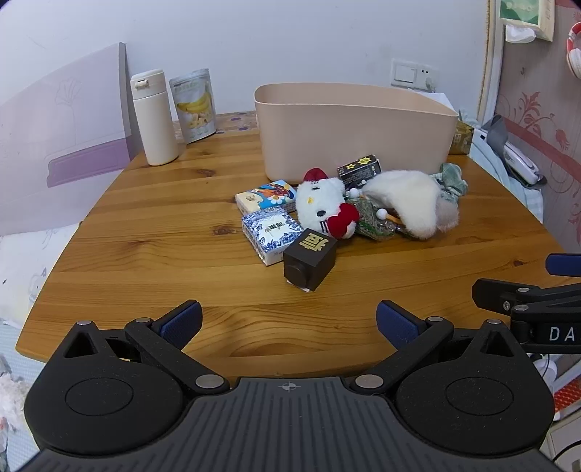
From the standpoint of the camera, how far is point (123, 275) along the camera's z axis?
0.792 ft

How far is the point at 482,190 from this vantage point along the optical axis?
1.195 feet

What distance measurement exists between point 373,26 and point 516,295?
2.576 feet

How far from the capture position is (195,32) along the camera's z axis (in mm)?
536

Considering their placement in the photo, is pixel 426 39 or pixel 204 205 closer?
pixel 204 205

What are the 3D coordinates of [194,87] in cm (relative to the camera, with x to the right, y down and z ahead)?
(-19.8, -31.2, 47.6)

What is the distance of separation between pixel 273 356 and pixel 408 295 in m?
0.13

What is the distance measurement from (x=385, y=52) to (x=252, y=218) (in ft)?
2.29

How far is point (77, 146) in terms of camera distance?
22.97 inches

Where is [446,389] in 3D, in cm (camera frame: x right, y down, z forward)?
(3.9, 3.8, 5.1)

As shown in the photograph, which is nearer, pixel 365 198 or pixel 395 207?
pixel 395 207

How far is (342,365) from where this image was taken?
173mm

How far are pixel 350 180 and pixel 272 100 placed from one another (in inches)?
9.09

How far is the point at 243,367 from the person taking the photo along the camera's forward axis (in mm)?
173

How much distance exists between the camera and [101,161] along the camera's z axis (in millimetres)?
621

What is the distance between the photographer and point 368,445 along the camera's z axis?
1.54 inches

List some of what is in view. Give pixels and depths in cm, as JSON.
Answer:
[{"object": "wooden table", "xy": [145, 254], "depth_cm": 26.4}]

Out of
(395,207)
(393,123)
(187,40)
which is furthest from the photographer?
(187,40)
